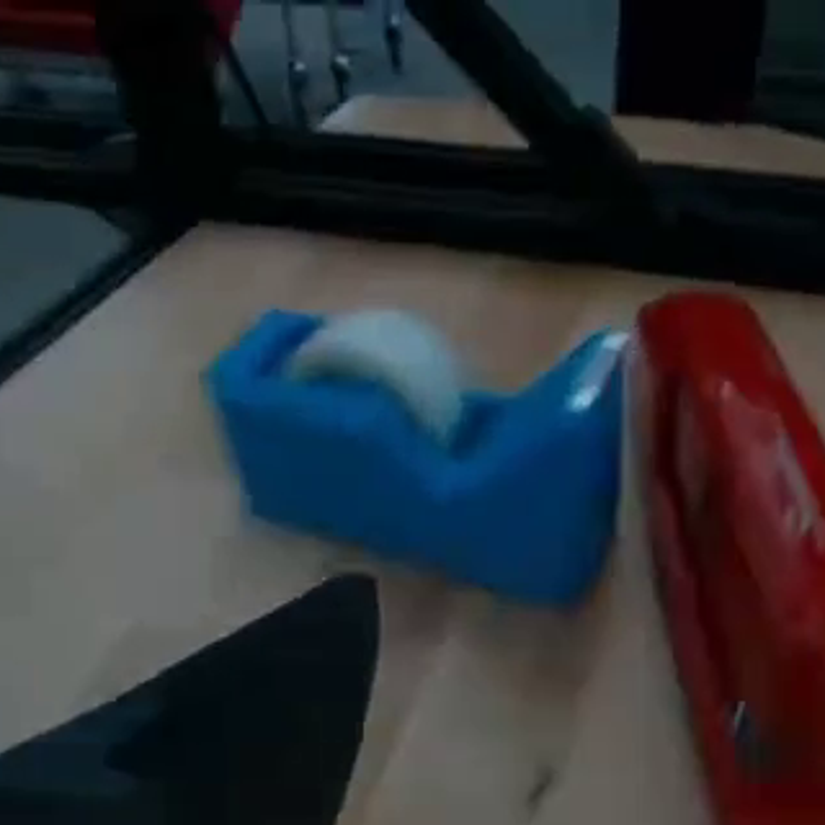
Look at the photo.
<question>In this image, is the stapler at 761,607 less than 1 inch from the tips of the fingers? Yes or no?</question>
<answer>No</answer>
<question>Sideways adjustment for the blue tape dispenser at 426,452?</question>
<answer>Left: 0.038 meters</answer>
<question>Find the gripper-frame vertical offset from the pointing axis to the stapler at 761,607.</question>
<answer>Down: 0.031 meters</answer>
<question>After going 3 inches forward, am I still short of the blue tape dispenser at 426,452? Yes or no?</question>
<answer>Yes</answer>
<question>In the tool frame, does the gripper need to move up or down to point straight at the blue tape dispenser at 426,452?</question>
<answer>Down</answer>
